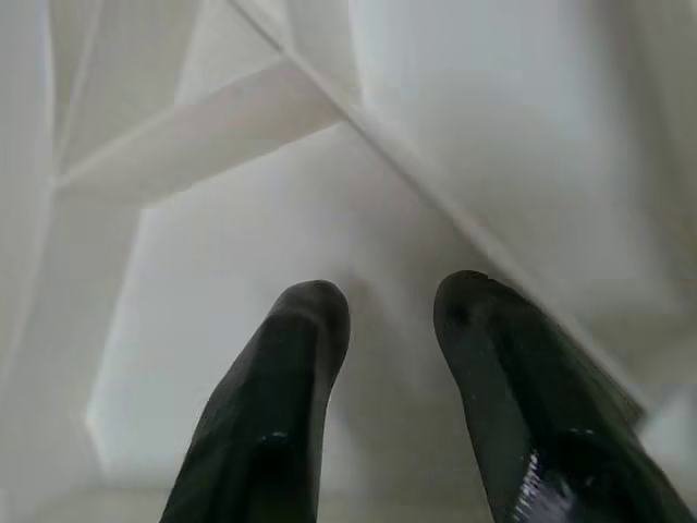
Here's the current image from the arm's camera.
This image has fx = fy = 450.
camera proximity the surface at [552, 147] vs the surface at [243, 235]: the surface at [552, 147]
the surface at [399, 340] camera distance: 0.106 m
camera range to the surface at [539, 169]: 0.100 m
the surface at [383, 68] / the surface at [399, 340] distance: 0.071 m
